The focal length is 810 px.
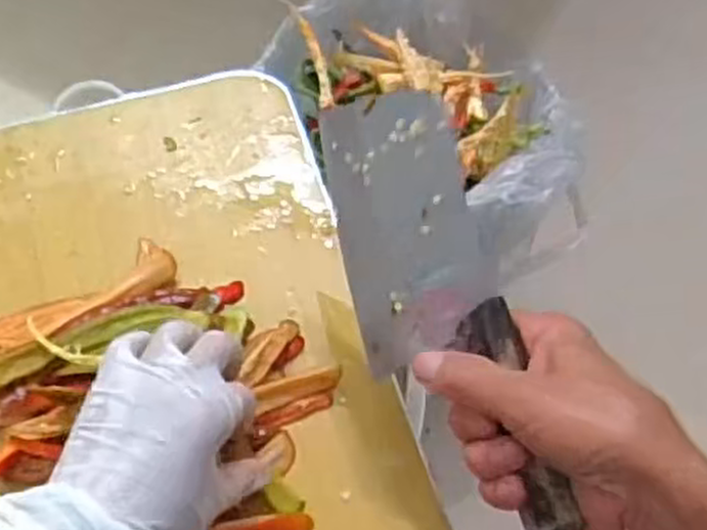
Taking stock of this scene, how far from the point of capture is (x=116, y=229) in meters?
0.531

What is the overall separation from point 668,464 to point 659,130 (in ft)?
2.655

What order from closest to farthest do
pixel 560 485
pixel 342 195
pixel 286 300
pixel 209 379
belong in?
pixel 560 485
pixel 209 379
pixel 342 195
pixel 286 300

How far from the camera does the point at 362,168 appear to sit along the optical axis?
42.3 centimetres

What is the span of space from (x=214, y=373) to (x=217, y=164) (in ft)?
0.665

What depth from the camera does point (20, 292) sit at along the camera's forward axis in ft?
1.661

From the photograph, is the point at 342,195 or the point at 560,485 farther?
the point at 342,195

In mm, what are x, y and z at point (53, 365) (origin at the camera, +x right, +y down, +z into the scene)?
(-172, 58, 456)

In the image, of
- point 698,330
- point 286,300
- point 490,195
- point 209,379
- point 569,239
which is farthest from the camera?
point 698,330

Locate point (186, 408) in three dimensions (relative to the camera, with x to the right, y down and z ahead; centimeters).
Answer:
(-7.7, 6.7, 37.1)

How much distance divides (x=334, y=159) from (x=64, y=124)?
23.6 centimetres

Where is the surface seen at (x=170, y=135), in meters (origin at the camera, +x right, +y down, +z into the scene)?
(-0.128, -0.091, 0.563)

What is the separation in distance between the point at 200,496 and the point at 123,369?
71 mm

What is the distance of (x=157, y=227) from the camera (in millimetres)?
530

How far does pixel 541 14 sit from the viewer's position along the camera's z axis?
140.1 cm

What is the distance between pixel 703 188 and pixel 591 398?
0.740 m

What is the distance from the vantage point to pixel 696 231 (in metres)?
0.964

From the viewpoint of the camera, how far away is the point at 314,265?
52.5cm

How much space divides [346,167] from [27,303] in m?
0.228

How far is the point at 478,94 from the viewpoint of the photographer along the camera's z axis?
0.725 metres

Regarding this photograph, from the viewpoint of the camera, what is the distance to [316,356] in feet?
1.638

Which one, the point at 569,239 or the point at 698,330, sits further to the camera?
the point at 698,330

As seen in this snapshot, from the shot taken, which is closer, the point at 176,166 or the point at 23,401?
the point at 23,401
